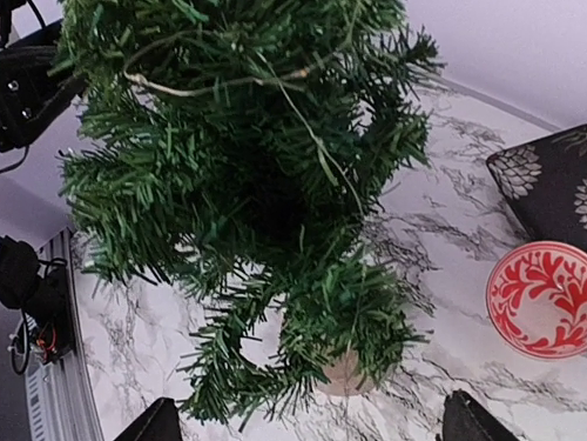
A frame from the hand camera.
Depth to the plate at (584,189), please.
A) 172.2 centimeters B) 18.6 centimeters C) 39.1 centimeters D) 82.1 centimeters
C
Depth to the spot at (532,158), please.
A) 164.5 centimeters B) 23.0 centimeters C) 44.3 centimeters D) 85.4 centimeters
C
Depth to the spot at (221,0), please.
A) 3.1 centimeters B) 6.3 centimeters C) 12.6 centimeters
C
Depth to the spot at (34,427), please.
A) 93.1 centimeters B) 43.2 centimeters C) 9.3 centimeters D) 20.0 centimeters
B
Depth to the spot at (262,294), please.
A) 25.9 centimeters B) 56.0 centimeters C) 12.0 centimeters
A
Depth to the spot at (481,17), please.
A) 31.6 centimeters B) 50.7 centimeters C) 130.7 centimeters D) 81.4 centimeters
B
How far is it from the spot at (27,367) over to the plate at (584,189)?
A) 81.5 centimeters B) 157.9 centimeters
A
